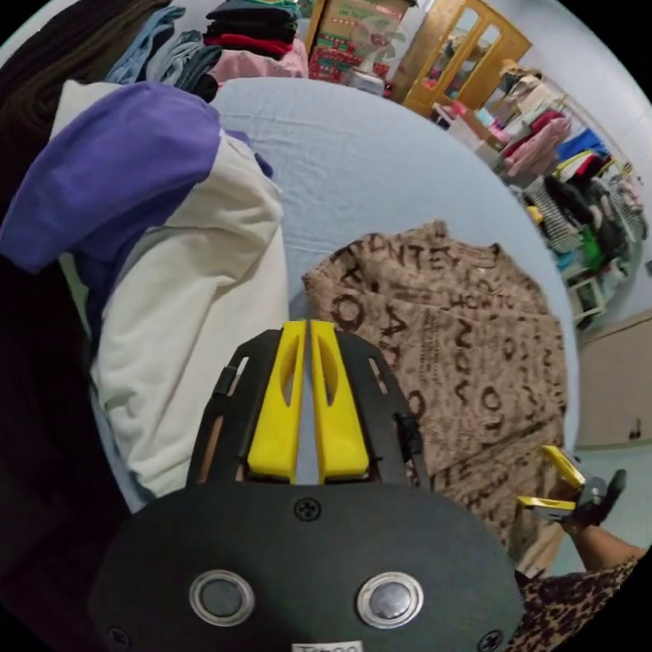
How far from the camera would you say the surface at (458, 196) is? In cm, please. It's roughly 41.5 centimeters from the lens.
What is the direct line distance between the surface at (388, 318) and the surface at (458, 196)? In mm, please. Somewhere around 390 millimeters.
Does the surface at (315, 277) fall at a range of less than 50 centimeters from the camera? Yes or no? Yes.
